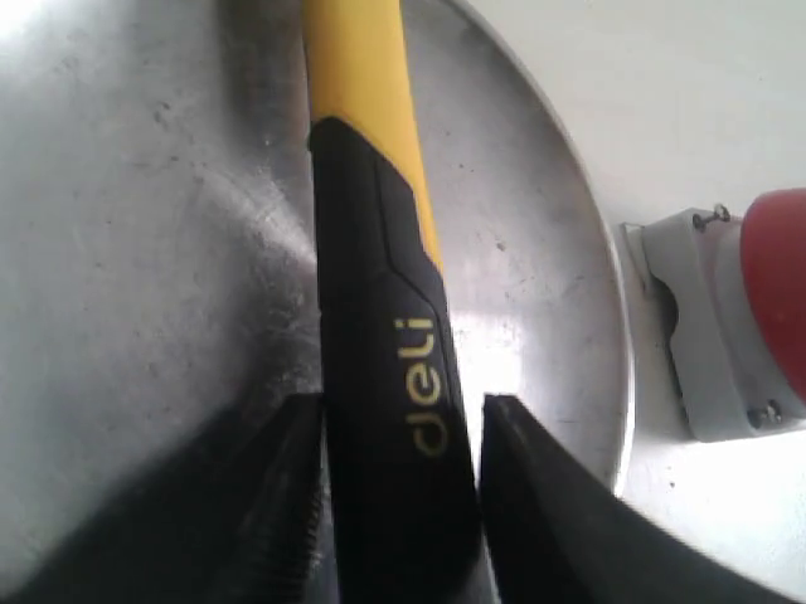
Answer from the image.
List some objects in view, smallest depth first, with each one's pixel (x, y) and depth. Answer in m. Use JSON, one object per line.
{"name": "round metal plate", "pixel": [158, 258], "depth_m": 0.129}
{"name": "red emergency stop button", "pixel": [773, 229], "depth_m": 0.207}

